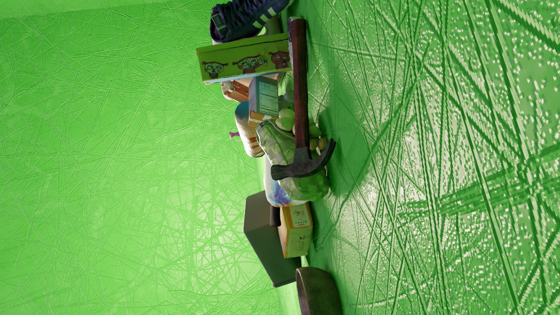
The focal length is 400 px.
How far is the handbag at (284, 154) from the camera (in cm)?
76.8
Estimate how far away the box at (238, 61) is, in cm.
90.8
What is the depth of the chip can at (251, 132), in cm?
110.4
